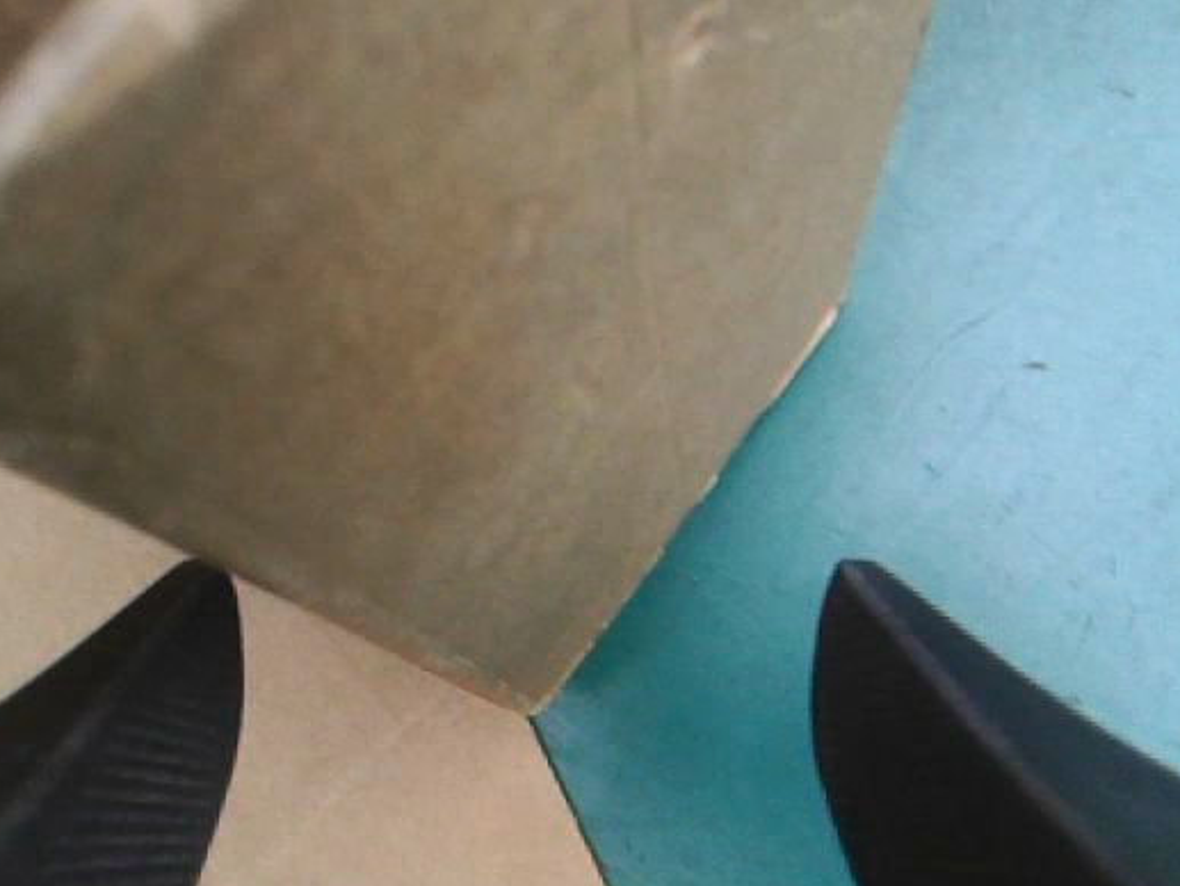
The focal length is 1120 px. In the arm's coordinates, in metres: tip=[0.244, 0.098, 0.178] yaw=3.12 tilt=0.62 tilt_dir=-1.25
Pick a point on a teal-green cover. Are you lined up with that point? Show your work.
Teal-green cover: pixel (1057, 307)
Going straight down, the gripper lands at: (637, 623)
Gap right in the image: about 0.081 m
Gap up in the image: about 0.061 m
Image right, in the arm's axes = (cos(yaw), sin(yaw)) = (cos(3.12), sin(3.12)) = (-1.000, 0.022)
Image up, in the arm's axes = (-sin(yaw), cos(yaw)) = (-0.022, -1.000)
Move = gap right * image right + gap up * image up = 0.081 * (-1.000, 0.022) + 0.061 * (-0.022, -1.000) = (-0.082, -0.059) m
Goal = tip + move = (0.244, 0.098) + (-0.082, -0.059) = (0.162, 0.039) m
Length of the move = sqrt((-0.082)^2 + (-0.059)^2) = 0.101 m
Lined up (within 0.02 m)? 0.101 >= 0.02, so no
